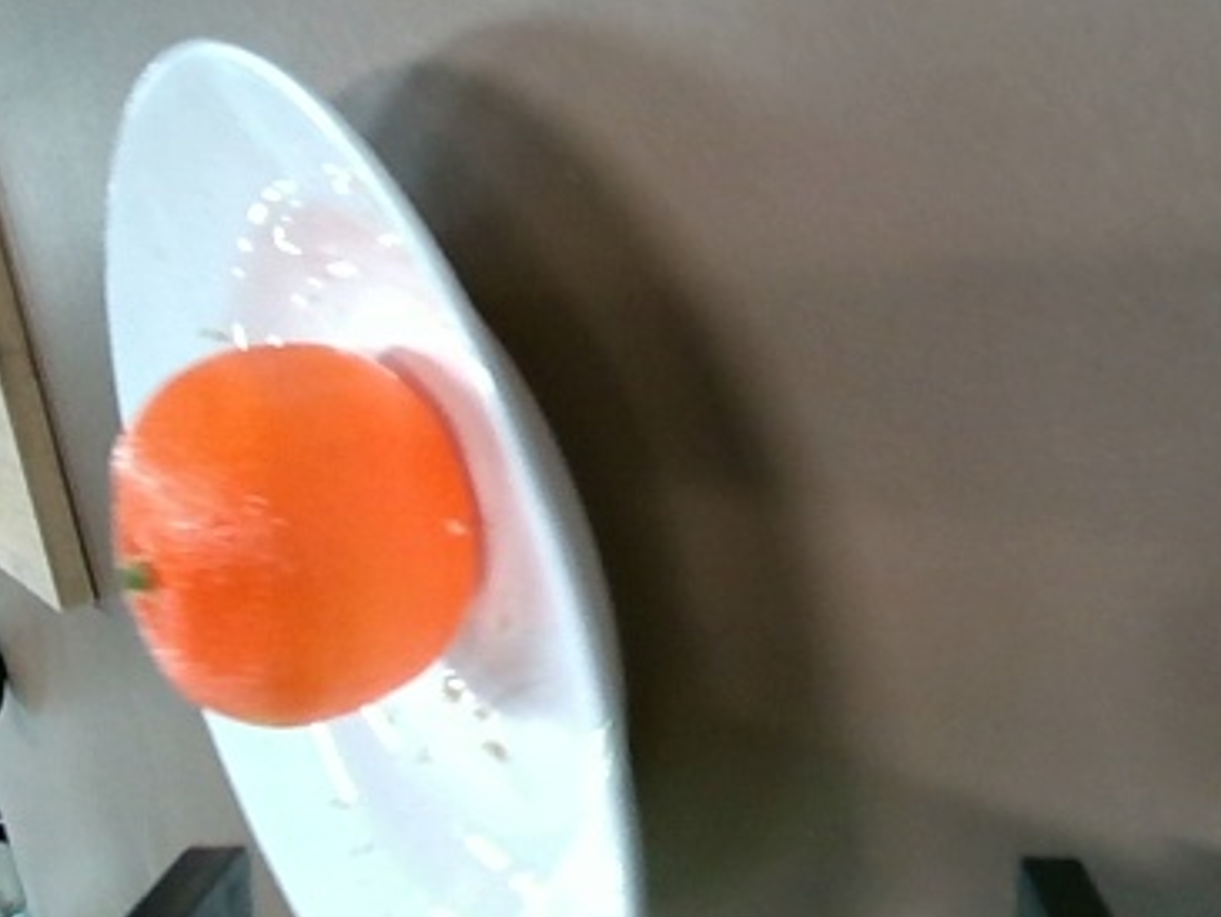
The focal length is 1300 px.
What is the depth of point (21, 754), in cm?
102.0
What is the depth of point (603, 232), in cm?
21.2
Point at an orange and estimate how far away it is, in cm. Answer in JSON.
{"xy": [296, 507], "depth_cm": 22.7}
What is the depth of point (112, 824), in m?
0.756
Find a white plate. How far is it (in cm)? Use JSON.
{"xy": [443, 828], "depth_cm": 28.8}
